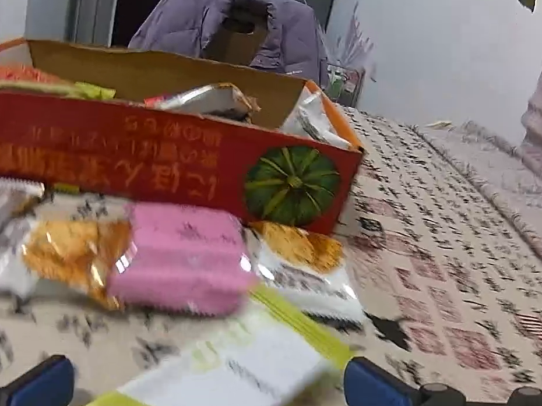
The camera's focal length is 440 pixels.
If x were measured rightward from the left edge, which of the box located at (116, 147) and the image centre would have the higher x, the object or the centre?
Answer: The centre
Of two statements, 'the pink packet located at (185, 260) is left of the centre' and 'the pink packet located at (185, 260) is right of the centre', which is true, the first or the second?
Answer: The first
Does the left half of the photo contain more or less of the box located at (116, 147) than the right half?
Answer: More
